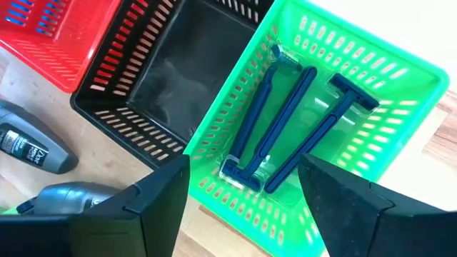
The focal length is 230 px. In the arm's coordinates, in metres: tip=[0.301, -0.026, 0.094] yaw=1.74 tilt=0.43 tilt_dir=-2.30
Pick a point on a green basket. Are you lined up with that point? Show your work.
Green basket: at (400, 79)
Spot straight below the gripper: (269, 149)
Gap right in the picture ≈ 0.087 m
Gap up in the picture ≈ 0.050 m
Picture right, in the arm's axes = (cos(yaw), sin(yaw)) = (cos(1.74), sin(1.74)) = (-0.168, 0.986)
Picture up, in the arm's axes = (-sin(yaw), cos(yaw)) = (-0.986, -0.168)
Move = gap right × picture right + gap up × picture up = 0.087 × (-0.168, 0.986) + 0.050 × (-0.986, -0.168) = (-0.064, 0.077) m
New position = tip + move = (0.301, -0.026) + (-0.064, 0.077) = (0.237, 0.051) m
Length of the move = √((-0.064)² + 0.077²) = 0.100 m
Lined up (within 0.02 m)? 0.100 ≥ 0.02, so no
